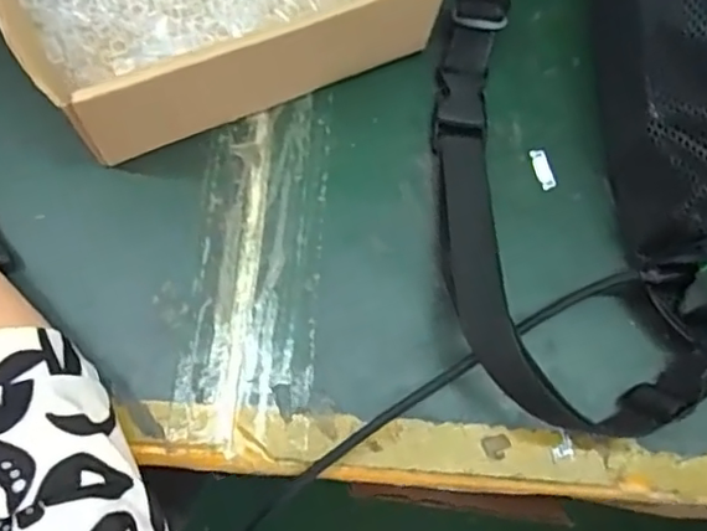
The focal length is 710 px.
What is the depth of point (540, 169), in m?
0.409
